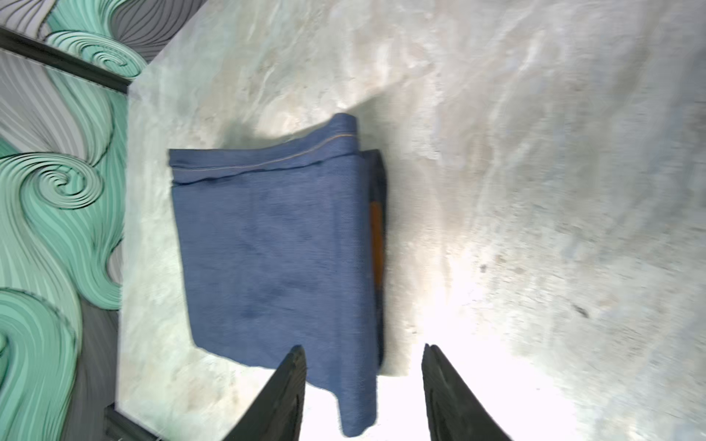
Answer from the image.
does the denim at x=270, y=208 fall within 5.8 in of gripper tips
nope

